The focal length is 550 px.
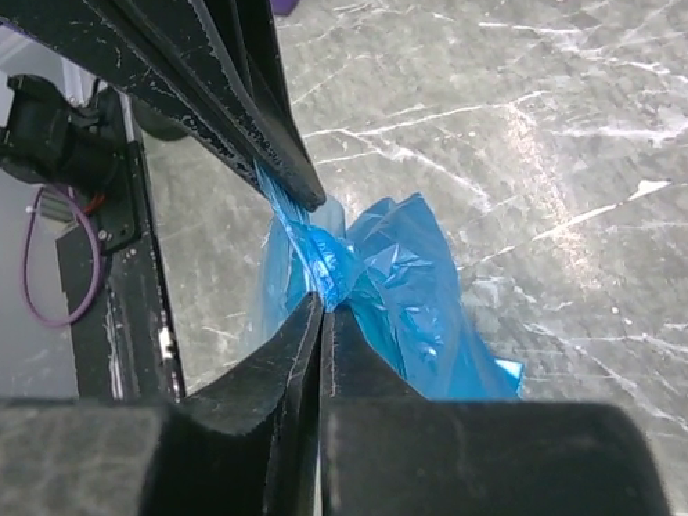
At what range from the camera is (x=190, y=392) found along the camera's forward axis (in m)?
0.500

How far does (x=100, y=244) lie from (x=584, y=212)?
46.9cm

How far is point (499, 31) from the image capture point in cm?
45.2

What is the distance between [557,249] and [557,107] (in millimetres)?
114

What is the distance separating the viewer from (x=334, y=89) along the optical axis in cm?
50.7

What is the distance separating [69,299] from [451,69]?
1.489ft

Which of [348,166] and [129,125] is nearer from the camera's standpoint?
[348,166]

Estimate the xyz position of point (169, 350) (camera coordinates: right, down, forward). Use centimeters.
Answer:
(-16.5, 8.8, 51.9)

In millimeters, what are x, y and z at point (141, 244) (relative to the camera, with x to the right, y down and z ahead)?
(-208, -14, 559)

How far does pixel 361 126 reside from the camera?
0.486 metres

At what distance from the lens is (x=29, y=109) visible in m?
0.479

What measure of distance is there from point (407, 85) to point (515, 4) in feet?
0.365

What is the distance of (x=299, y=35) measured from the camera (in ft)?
1.764

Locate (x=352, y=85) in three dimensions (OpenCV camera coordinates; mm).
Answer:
(8, -161, 500)

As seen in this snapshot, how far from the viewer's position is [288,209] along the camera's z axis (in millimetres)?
153

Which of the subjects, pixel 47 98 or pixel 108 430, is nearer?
pixel 108 430

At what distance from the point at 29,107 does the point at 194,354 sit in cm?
26.8

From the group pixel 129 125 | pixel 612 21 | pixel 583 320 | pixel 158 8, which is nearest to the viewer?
pixel 158 8

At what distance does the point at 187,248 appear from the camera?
538 mm

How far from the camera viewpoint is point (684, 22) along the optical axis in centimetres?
39.4

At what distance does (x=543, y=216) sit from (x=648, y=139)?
3.61 inches

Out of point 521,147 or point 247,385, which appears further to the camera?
point 521,147

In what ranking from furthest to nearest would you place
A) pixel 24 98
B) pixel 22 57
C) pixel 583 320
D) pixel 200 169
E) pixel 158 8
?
1. pixel 22 57
2. pixel 200 169
3. pixel 24 98
4. pixel 583 320
5. pixel 158 8
